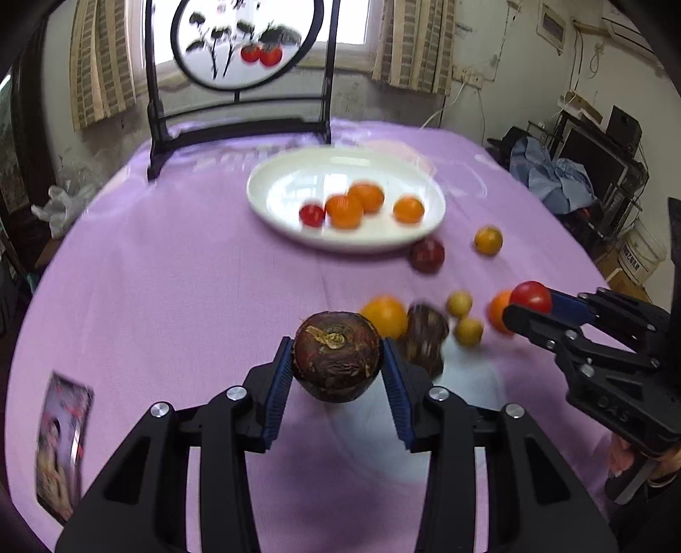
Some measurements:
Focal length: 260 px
Would shoving the purple cloth @ (169, 290) rightward bring it closer to the middle of the picture?
A: no
B: yes
Answer: B
Which of the dark brown fruit @ (336, 346) or the orange-yellow fruit @ (407, 210) could the wrist camera touch with a shorter straight move?
A: the orange-yellow fruit
B: the dark brown fruit
Answer: B
Turning the camera which way, right or left, would fail to move the purple cloth @ (169, 290) toward the centre of the frame?
A: left
B: right
Answer: B
